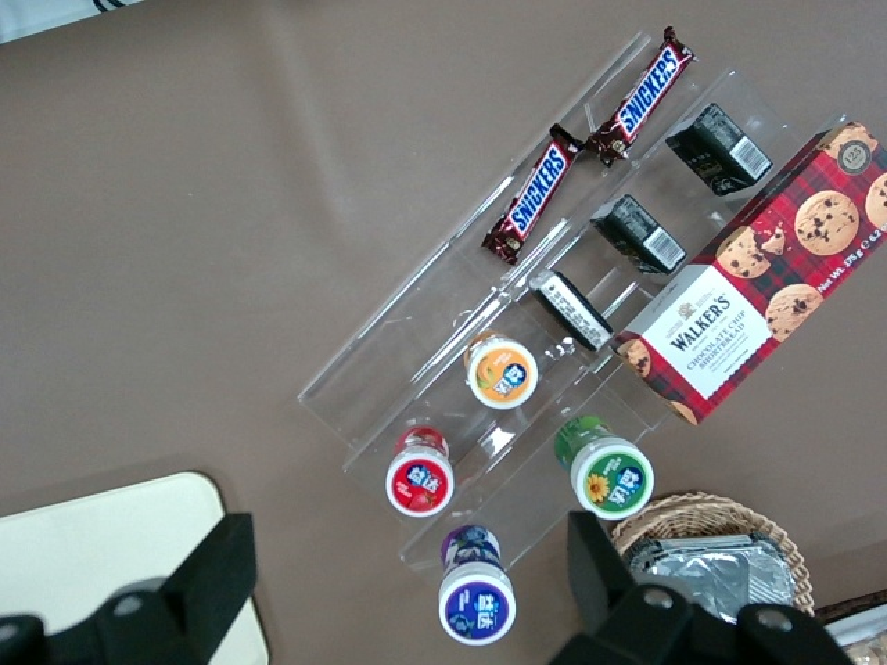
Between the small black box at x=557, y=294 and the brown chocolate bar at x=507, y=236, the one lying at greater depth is the brown chocolate bar.
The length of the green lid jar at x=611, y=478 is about 8.5 cm.
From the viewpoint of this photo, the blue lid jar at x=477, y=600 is 39.9 cm away.
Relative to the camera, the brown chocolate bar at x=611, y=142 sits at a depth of 49.8 cm.
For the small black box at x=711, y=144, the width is 7.2 cm.
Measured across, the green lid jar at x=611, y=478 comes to 5.4 cm.
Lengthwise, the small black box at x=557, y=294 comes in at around 7.8 cm.
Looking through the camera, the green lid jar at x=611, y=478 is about 39.0 cm away.
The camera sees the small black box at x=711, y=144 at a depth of 42.9 cm.
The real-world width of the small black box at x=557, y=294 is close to 2.6 cm.
